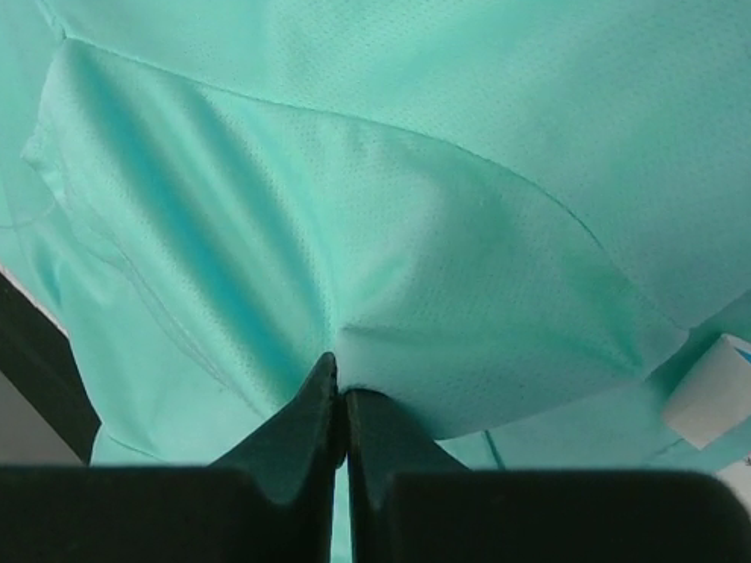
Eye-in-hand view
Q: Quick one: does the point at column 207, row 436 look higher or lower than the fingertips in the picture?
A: The point at column 207, row 436 is lower in the picture.
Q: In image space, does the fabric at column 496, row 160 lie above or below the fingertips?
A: In the photo, the fabric at column 496, row 160 is above the fingertips.
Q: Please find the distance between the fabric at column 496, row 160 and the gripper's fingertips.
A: The fabric at column 496, row 160 lies roughly 2.5 inches from the fingertips.
